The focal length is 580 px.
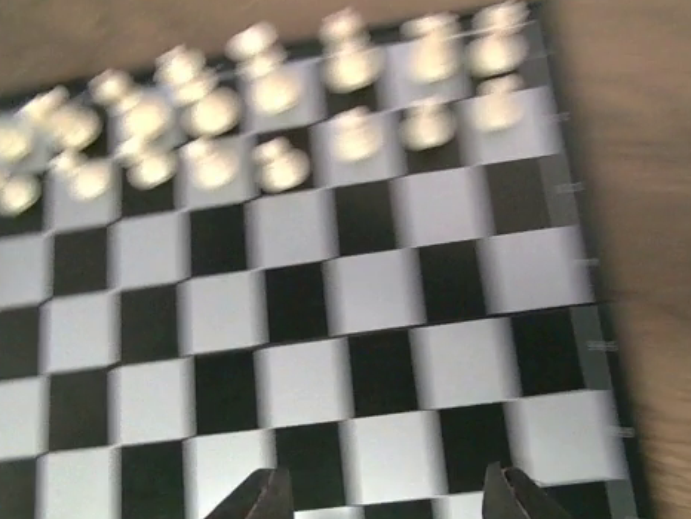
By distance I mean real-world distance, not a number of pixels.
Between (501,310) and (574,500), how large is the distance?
0.073m

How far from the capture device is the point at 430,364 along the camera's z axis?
0.219m

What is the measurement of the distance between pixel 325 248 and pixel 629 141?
0.141 metres

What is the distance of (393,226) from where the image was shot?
0.238 metres

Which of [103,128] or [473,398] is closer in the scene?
[473,398]

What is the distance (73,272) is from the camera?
0.258 metres

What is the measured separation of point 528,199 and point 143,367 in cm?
17.1

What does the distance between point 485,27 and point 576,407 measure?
0.167 meters

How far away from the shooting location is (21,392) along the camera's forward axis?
0.246 m

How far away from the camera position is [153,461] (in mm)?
227

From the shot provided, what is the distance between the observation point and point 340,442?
0.216m

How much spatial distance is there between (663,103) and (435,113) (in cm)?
10.3

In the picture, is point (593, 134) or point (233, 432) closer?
point (233, 432)

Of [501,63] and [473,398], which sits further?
[501,63]

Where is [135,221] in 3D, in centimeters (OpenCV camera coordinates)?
(-9.1, -1.6, 25.9)

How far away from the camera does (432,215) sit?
9.33 inches

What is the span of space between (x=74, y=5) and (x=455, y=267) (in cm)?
25.4

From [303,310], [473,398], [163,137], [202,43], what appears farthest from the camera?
[202,43]

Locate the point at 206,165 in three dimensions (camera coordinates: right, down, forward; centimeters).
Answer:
(-5.9, -4.0, 25.5)

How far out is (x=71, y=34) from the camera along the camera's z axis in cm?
31.9

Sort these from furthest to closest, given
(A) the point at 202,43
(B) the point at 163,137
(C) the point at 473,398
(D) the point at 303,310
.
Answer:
(A) the point at 202,43 → (B) the point at 163,137 → (D) the point at 303,310 → (C) the point at 473,398

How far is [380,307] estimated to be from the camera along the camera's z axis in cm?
22.9

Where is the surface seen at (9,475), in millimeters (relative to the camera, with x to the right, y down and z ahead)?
(-136, 88, 236)
